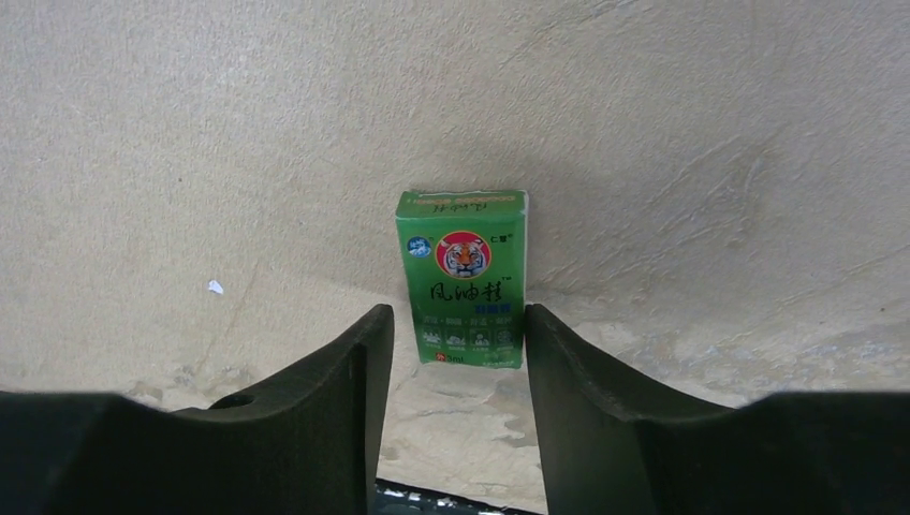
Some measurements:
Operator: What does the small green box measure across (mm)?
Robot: 33mm
